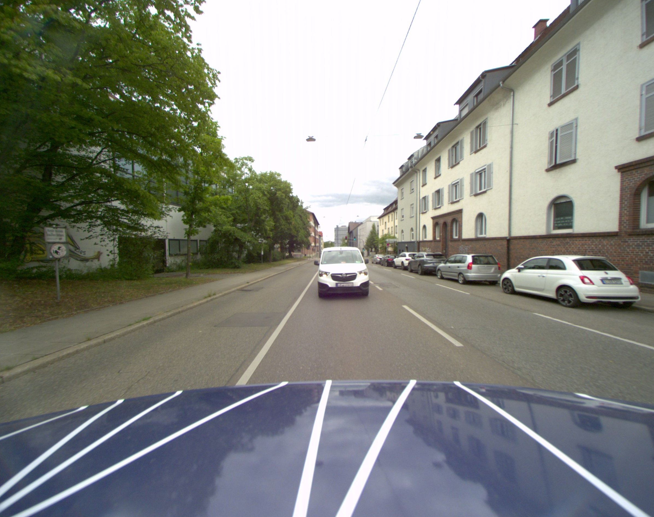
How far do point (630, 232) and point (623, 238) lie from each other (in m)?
0.33

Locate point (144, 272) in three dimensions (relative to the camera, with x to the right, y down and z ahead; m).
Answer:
(-9.59, 0.74, 13.21)

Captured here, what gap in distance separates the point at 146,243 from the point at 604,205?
19460mm

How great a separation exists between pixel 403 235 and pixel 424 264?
21.5 metres

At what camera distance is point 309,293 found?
10.5m

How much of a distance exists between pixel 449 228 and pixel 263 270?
17137 mm

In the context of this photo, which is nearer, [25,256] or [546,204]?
[25,256]

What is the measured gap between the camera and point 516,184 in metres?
13.9

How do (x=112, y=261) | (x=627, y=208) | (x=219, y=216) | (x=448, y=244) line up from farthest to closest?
1. (x=448, y=244)
2. (x=219, y=216)
3. (x=112, y=261)
4. (x=627, y=208)

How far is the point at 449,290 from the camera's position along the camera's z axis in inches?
434

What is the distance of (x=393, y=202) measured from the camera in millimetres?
55889

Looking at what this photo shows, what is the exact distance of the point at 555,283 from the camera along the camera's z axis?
288 inches

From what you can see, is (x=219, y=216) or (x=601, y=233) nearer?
(x=601, y=233)

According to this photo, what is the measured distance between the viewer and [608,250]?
9305 millimetres

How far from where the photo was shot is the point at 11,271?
23.1 ft

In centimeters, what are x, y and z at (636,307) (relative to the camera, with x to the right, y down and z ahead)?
(810, 128, 645)

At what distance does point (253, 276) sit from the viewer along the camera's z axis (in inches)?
703

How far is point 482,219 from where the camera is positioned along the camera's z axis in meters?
17.8

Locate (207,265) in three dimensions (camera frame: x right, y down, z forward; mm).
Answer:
(-9951, 547, 20863)

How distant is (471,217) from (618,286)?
12967 mm

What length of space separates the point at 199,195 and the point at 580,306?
1523cm

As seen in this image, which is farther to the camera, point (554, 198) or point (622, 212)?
point (554, 198)

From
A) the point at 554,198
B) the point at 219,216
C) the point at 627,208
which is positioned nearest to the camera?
the point at 627,208
